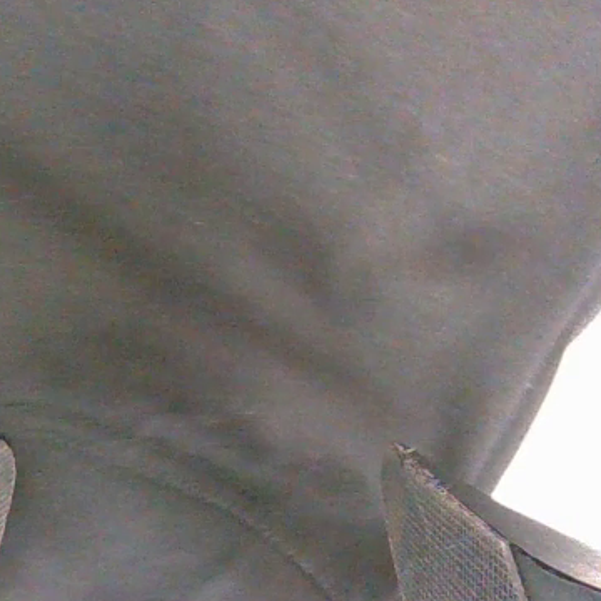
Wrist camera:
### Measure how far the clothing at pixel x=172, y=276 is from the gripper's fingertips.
4.2 centimetres

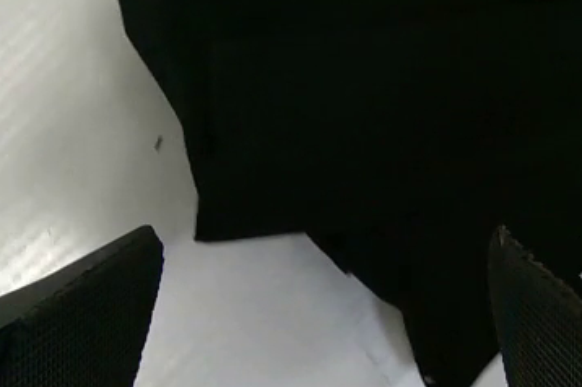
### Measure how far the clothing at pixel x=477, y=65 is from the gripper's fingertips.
11.0 centimetres

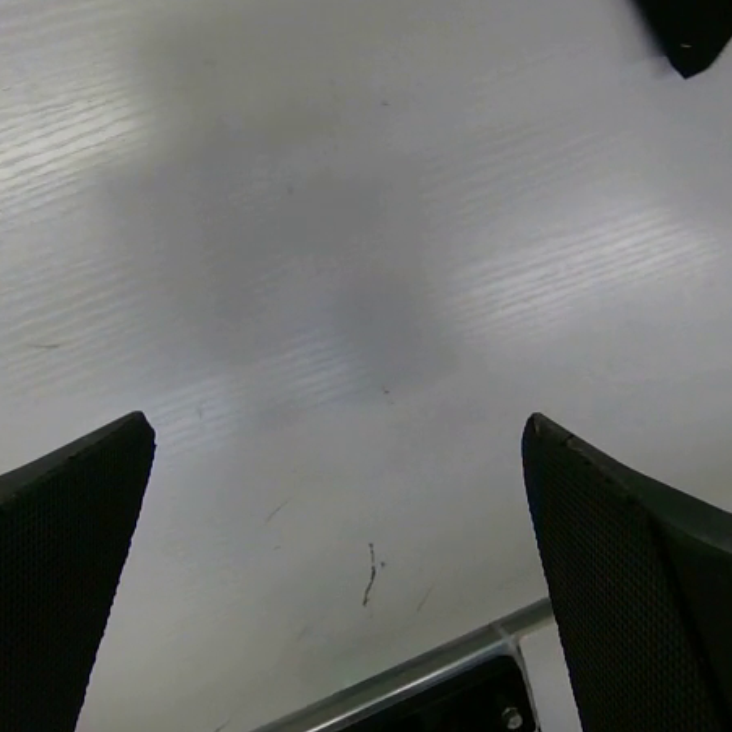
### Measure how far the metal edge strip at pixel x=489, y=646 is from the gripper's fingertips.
28.5 centimetres

